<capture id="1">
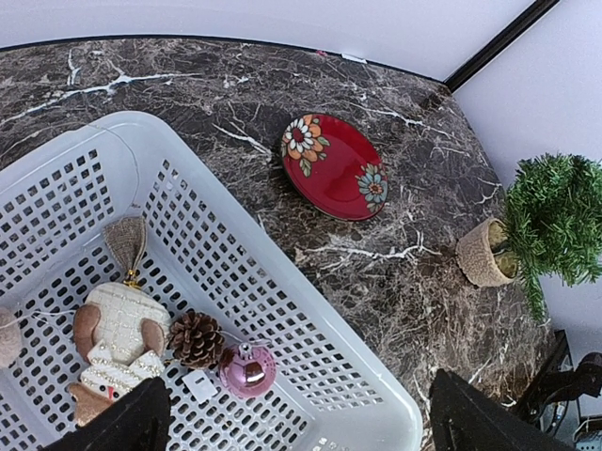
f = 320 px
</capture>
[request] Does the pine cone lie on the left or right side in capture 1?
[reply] left
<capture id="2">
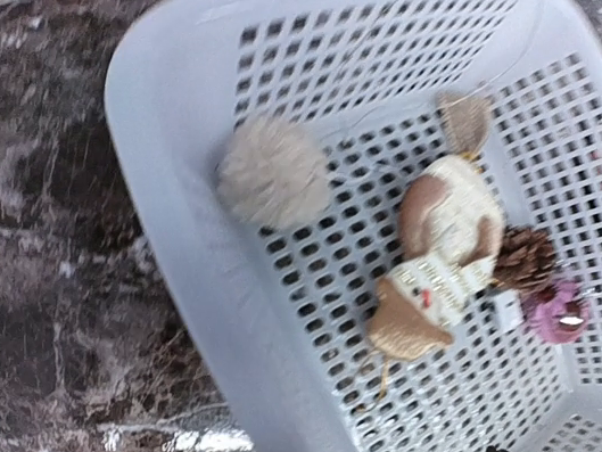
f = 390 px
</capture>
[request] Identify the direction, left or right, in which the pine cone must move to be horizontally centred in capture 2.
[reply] left
